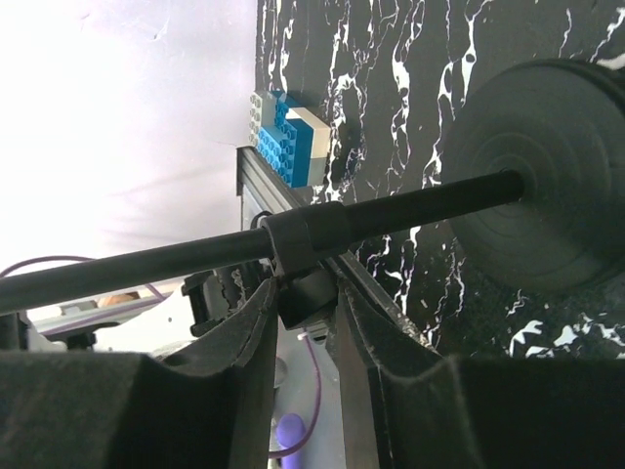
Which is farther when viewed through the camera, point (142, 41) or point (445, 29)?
point (142, 41)

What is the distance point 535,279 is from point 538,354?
0.052m

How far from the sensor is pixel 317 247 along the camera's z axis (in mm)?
146

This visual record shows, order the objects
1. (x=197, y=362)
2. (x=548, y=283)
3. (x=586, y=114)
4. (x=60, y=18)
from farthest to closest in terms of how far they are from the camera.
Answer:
(x=60, y=18) > (x=548, y=283) > (x=586, y=114) > (x=197, y=362)

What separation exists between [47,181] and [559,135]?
63.6 centimetres

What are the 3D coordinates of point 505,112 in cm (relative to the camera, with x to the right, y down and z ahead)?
(9.8, -6.4, 19.3)

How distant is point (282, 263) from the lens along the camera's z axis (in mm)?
143

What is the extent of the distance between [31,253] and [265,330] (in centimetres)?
68.0

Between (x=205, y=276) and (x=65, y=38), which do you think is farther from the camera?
(x=65, y=38)

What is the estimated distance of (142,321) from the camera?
452 millimetres

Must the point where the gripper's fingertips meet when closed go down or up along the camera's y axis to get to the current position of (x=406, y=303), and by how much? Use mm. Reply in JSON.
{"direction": "down", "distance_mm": 35}

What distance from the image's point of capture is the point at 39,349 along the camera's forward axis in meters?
0.367

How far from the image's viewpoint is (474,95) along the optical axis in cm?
21.2

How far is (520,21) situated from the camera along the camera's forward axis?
0.194 meters

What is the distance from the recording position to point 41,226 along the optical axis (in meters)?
0.594

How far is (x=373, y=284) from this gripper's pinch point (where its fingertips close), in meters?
0.223

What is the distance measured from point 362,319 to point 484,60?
18.9 cm

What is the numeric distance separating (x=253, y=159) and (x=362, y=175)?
1.081ft

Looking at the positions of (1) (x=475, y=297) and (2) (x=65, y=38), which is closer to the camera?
(1) (x=475, y=297)

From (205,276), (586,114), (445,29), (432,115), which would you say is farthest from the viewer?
(205,276)

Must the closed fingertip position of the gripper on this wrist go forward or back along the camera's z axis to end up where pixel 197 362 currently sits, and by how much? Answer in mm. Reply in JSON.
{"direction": "back", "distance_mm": 78}

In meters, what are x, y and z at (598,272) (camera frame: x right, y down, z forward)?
(0.124, 0.015, 0.165)

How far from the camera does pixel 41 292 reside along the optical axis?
12.5cm

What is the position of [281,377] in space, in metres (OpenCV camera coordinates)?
(-0.052, 0.231, 0.636)

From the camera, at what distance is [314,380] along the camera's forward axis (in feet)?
1.765

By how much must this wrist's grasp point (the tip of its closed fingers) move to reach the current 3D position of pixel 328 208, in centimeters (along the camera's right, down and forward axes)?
(0.8, -3.1, 0.1)

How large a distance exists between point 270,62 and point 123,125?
0.796 ft
